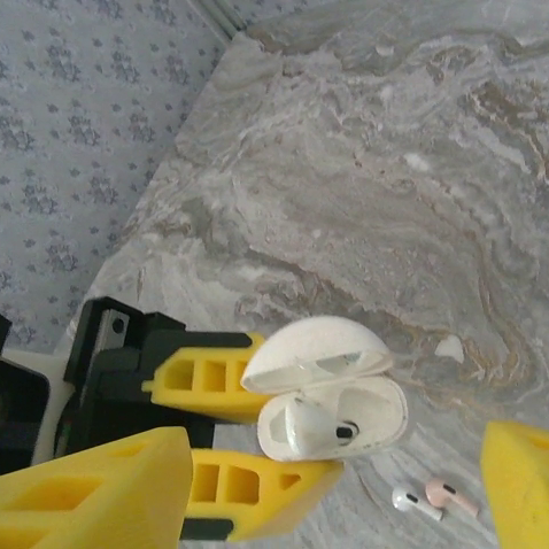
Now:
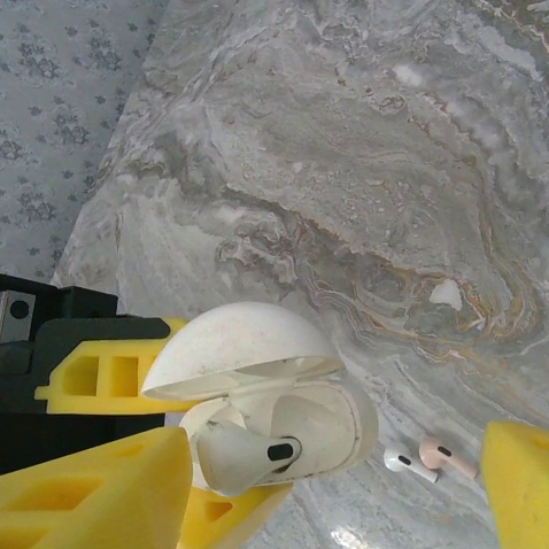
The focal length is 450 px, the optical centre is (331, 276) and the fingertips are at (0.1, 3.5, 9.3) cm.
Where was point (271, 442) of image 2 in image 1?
[338, 424]
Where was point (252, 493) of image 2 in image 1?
[316, 467]
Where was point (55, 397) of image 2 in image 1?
[158, 390]
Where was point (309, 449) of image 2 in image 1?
[365, 431]
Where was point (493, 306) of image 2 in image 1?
[491, 359]
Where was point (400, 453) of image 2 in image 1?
[408, 492]
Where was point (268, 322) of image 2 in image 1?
[344, 326]
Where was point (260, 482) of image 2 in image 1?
[329, 452]
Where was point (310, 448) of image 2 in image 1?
[365, 430]
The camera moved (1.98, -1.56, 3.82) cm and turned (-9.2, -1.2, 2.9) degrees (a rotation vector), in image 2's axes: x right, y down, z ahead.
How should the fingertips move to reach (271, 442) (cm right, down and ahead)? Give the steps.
Same point in image 1: (338, 424)
Lens distortion: small
With the camera's turn undone = (338, 424) rotated by (9.2, 1.2, -2.9) degrees = (352, 347)
Disparity in y = 347 - 442 = -95 px
Pixels from centre = 347 - 276 = 71 px
Depth = (focal length * move down - pixels from centre * move ahead) / disparity = (450 * (-1.56) - 71 * 3.82) / (-95) = (-702 - 271.22) / (-95) = -973.22 / (-95) = 10.2 cm
Right of the camera = (x - centre x) * depth / focal length = (271 - 331) * 10.2 / 450 = -1.4 cm
Down from the camera = (y - centre y) * depth / focal length = (442 - 276) * 10.2 / 450 = 3.8 cm
From the fingertips = (right, down, depth) - fingertips = (-1.4, 3.8, 10.2) - (0.1, 3.5, 9.3) = (-1.5, 0.3, 0.9) cm
Would the fingertips close on that exact spot? maybe
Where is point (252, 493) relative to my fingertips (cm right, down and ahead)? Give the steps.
Same point in image 1: (316, 467)
Lens distortion: small
With the camera's turn undone = (316, 467) rotated by (9.2, 1.2, -2.9) degrees = (333, 387)
Disparity in y = 387 - 493 = -106 px
Pixels from centre = 387 - 276 = 111 px
Depth = (focal length * move down - pixels from centre * move ahead) / disparity = (450 * (-1.56) - 111 * 3.82) / (-106) = (-702 - 424.02) / (-106) = -1126.02 / (-106) = 10.6 cm
Right of the camera = (x - centre x) * depth / focal length = (252 - 331) * 10.6 / 450 = -1.9 cm
Down from the camera = (y - centre y) * depth / focal length = (493 - 276) * 10.6 / 450 = 5.1 cm
From the fingertips = (right, down, depth) - fingertips = (-1.9, 5.1, 10.6) - (0.1, 3.5, 9.3) = (-2.0, 1.6, 1.3) cm
Would the fingertips close on that exact spot? no
